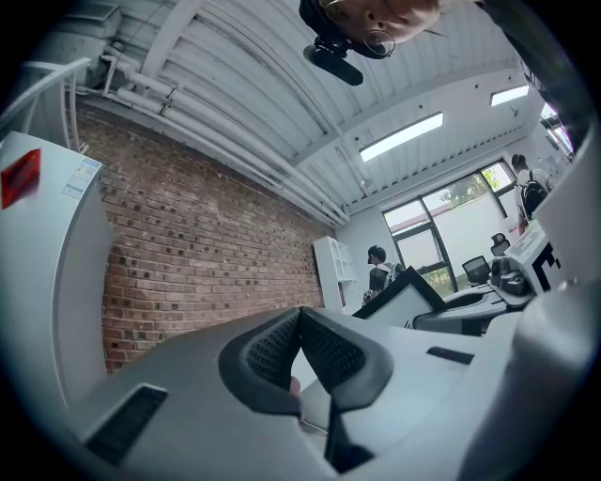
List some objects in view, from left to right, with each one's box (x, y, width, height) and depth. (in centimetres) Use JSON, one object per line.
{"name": "white cabinet", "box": [314, 237, 42, 76], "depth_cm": 201.3}
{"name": "black cap", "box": [368, 245, 18, 17], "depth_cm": 152.8}

